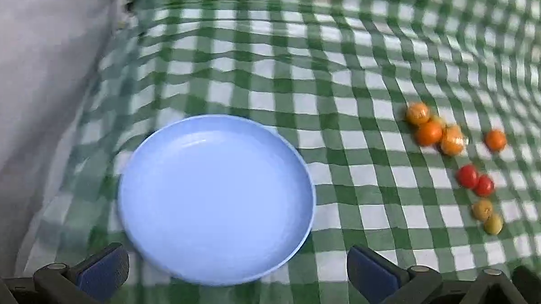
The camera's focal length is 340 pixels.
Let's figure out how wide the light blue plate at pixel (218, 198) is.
I'd estimate 19.5 cm.

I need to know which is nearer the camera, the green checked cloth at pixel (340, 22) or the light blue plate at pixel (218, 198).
The light blue plate is closer to the camera.

